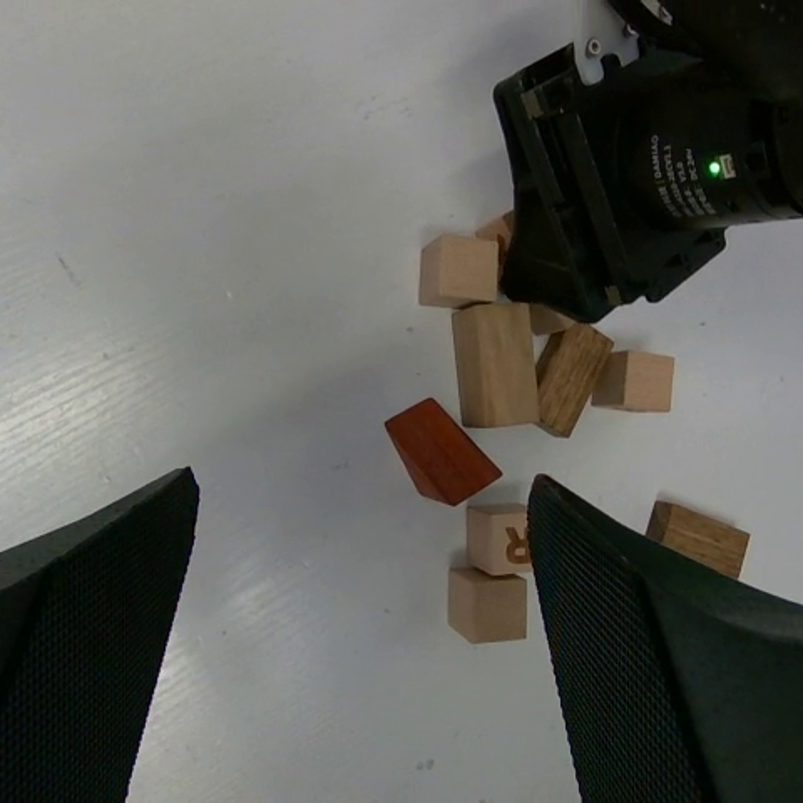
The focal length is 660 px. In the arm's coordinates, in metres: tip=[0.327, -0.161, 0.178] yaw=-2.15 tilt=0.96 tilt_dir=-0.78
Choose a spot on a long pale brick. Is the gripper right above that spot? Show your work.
Long pale brick: pixel (496, 362)
Going straight down, the gripper lands at: (274, 459)
Gap right in the image ≈ 0.101 m
Gap up in the image ≈ 0.048 m
Image right, in the arm's axes = (cos(yaw), sin(yaw)) = (cos(-2.15), sin(-2.15)) = (-0.547, -0.837)
Image up, in the arm's axes = (-sin(yaw), cos(yaw)) = (0.837, -0.547)
Move = gap right × image right + gap up × image up = 0.101 × (-0.547, -0.837) + 0.048 × (0.837, -0.547) = (-0.015, -0.111) m
New position = tip + move = (0.327, -0.161) + (-0.015, -0.111) = (0.312, -0.272) m
Length of the move = √((-0.015)² + (-0.111)²) = 0.112 m
Lined up (within 0.02 m)? 0.112 ≥ 0.02, so no
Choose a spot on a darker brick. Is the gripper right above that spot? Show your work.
Darker brick: pixel (569, 380)
Going straight down, the gripper lands at: (274, 459)
Gap right in the image ≈ 0.150 m
Gap up in the image ≈ 0.042 m
Image right, in the arm's axes = (cos(yaw), sin(yaw)) = (cos(-2.15), sin(-2.15)) = (-0.547, -0.837)
Image up, in the arm's axes = (-sin(yaw), cos(yaw)) = (0.837, -0.547)
Move = gap right × image right + gap up × image up = 0.150 × (-0.547, -0.837) + 0.042 × (0.837, -0.547) = (-0.047, -0.149) m
New position = tip + move = (0.327, -0.161) + (-0.047, -0.149) = (0.280, -0.310) m
Length of the move = √((-0.047)² + (-0.149)²) = 0.156 m
Lined up (within 0.02 m)? 0.156 ≥ 0.02, so no
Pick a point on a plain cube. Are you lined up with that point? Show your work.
Plain cube: pixel (487, 606)
Going straight down, the gripper lands at: (274, 459)
Gap right in the image ≈ 0.099 m
Gap up in the image ≈ -0.069 m
Image right, in the arm's axes = (cos(yaw), sin(yaw)) = (cos(-2.15), sin(-2.15)) = (-0.547, -0.837)
Image up, in the arm's axes = (-sin(yaw), cos(yaw)) = (0.837, -0.547)
Move = gap right × image right + gap up × image up = 0.099 × (-0.547, -0.837) + (-0.069) × (0.837, -0.547) = (-0.112, -0.045) m
New position = tip + move = (0.327, -0.161) + (-0.112, -0.045) = (0.215, -0.206) m
Length of the move = √((-0.112)² + (-0.045)²) = 0.121 m
Lined up (within 0.02 m)? 0.121 ≥ 0.02, so no
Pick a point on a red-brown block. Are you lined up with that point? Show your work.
Red-brown block: pixel (439, 452)
Going straight down, the gripper lands at: (274, 459)
Gap right in the image ≈ 0.075 m
Gap up in the image ≈ 0.004 m
Image right, in the arm's axes = (cos(yaw), sin(yaw)) = (cos(-2.15), sin(-2.15)) = (-0.547, -0.837)
Image up, in the arm's axes = (-sin(yaw), cos(yaw)) = (0.837, -0.547)
Move = gap right × image right + gap up × image up = 0.075 × (-0.547, -0.837) + 0.004 × (0.837, -0.547) = (-0.038, -0.065) m
New position = tip + move = (0.327, -0.161) + (-0.038, -0.065) = (0.289, -0.226) m
Length of the move = √((-0.038)² + (-0.065)²) = 0.075 m
Lined up (within 0.02 m)? 0.075 ≥ 0.02, so no
